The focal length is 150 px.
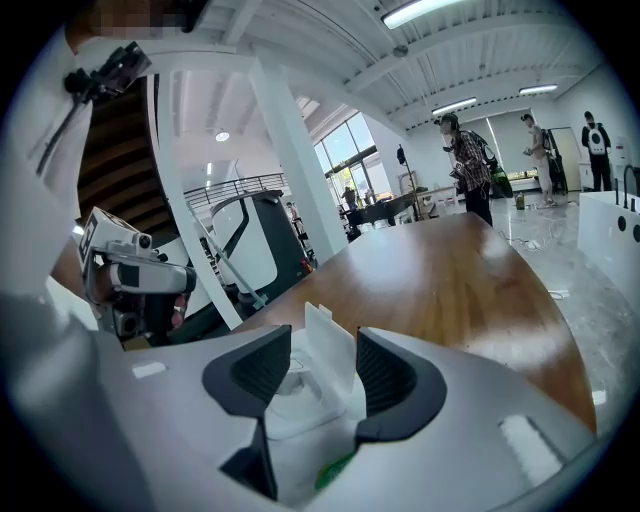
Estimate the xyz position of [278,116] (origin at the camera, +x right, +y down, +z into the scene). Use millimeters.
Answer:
(-334, -1062, 908)

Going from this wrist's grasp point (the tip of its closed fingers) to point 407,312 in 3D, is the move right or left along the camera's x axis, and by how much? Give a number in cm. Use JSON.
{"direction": "right", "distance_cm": 14.2}

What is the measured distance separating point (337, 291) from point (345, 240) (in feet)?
2.94

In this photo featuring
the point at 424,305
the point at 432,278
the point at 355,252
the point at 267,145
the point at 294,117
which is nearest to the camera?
the point at 424,305

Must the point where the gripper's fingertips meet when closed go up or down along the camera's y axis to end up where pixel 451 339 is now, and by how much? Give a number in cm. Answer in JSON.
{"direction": "down", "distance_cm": 5.0}

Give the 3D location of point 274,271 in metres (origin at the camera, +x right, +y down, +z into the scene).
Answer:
(-0.411, 0.157, 1.278)

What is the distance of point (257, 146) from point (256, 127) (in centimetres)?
108.2

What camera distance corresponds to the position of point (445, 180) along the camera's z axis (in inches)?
144.38

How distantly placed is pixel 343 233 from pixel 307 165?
59.3 cm

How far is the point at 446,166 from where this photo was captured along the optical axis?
11.377 feet

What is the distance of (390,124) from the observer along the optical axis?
296.2cm

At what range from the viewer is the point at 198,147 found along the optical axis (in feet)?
13.88

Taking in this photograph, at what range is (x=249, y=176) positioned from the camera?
602.3 centimetres

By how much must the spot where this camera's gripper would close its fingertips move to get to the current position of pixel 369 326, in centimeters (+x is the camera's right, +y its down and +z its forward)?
(8.1, 6.1, 11.0)

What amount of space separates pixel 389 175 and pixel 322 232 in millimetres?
5429

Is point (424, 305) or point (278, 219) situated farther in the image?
point (278, 219)

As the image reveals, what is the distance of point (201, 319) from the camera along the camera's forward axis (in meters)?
1.20

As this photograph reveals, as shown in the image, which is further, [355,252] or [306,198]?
[306,198]

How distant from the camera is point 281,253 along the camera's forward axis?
4.352ft

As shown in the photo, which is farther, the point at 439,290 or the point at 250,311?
the point at 250,311

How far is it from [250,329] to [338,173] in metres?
7.37

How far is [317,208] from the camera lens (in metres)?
1.06

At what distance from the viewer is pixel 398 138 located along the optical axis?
4114mm

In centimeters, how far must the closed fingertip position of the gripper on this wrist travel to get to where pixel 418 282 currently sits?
25.7

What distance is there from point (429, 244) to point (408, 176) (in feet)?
18.26

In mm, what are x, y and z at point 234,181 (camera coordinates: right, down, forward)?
(-3770, -3120, 5650)

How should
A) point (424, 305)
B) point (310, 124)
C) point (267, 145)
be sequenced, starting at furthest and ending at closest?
1. point (267, 145)
2. point (310, 124)
3. point (424, 305)
